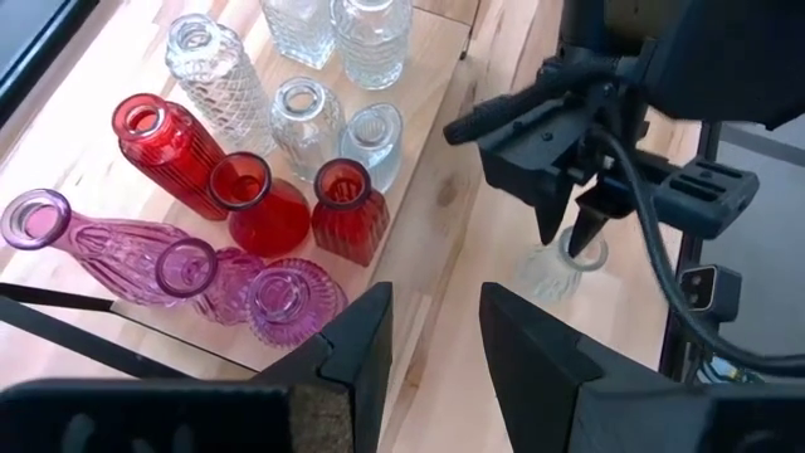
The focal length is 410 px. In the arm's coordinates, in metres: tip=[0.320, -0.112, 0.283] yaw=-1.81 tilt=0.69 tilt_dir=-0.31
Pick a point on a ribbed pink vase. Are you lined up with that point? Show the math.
Ribbed pink vase: pixel (294, 300)
Going straight down, the gripper lands at: (402, 354)
Gap right in the picture ≈ -0.068 m
Gap up in the picture ≈ 0.022 m
Picture right, in the arm's axes = (cos(yaw), sin(yaw)) = (cos(-1.81), sin(-1.81)) = (-0.237, -0.972)
Picture up, in the arm's axes = (-sin(yaw), cos(yaw)) = (0.972, -0.237)
Move = gap right × picture right + gap up × picture up = -0.068 × (-0.237, -0.972) + 0.022 × (0.972, -0.237) = (0.037, 0.061) m
New position = tip + move = (0.320, -0.112) + (0.037, 0.061) = (0.357, -0.051) m
Length of the move = √(0.037² + 0.061²) = 0.071 m
Lined up (within 0.02 m)? 0.071 ≥ 0.02, so no
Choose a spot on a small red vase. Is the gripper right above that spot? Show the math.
Small red vase: pixel (267, 203)
Going straight down, the gripper lands at: (402, 354)
Gap right in the picture ≈ -0.104 m
Gap up in the picture ≈ 0.101 m
Picture right, in the arm's axes = (cos(yaw), sin(yaw)) = (cos(-1.81), sin(-1.81)) = (-0.237, -0.972)
Picture up, in the arm's axes = (-sin(yaw), cos(yaw)) = (0.972, -0.237)
Move = gap right × picture right + gap up × picture up = -0.104 × (-0.237, -0.972) + 0.101 × (0.972, -0.237) = (0.123, 0.077) m
New position = tip + move = (0.320, -0.112) + (0.123, 0.077) = (0.443, -0.035) m
Length of the move = √(0.123² + 0.077²) = 0.145 m
Lined up (within 0.02 m)? 0.145 ≥ 0.02, so no
